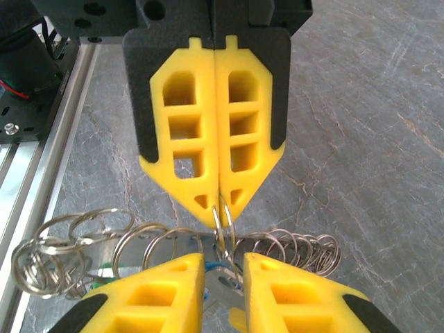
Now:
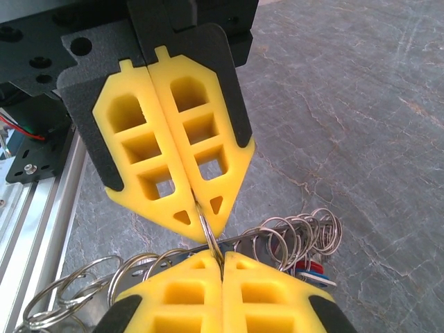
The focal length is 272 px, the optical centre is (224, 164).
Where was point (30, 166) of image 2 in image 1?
[11, 125]
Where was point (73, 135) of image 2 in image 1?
[61, 99]
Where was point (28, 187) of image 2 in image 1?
[6, 148]
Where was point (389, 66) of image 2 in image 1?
[390, 80]
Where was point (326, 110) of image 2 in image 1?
[328, 114]
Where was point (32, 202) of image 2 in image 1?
[12, 166]
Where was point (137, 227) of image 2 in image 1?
[130, 207]
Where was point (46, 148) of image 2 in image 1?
[30, 108]
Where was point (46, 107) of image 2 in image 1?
[35, 63]
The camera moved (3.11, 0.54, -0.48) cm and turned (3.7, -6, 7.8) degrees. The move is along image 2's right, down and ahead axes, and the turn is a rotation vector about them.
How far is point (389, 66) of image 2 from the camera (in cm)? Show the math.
Match in image 1: (390, 80)
Lens distortion: small
With the camera's turn undone = (390, 80) rotated by (-3.7, 6, -7.8) degrees = (415, 69)
Parallax in x = 415 - 389 = 26 px
Pixels from centre = 415 - 224 = 191 px
Depth = (focal length · move right - pixels from centre · move ahead) / parallax = (272 · 3.11 - 191 · (-0.48)) / 26 = (845.92 - (-91.68)) / 26 = 937.6 / 26 = 36.1 cm
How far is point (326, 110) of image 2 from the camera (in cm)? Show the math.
Match in image 1: (328, 114)
Lens distortion: small
With the camera's turn undone = (328, 114) rotated by (-3.7, 6, -7.8) degrees = (354, 114)
Parallax in x = 354 - 326 = 28 px
Pixels from centre = 354 - 224 = 130 px
Depth = (focal length · move right - pixels from centre · move ahead) / parallax = (272 · 3.11 - 130 · (-0.48)) / 28 = (845.92 - (-62.4)) / 28 = 908.32 / 28 = 32.4 cm
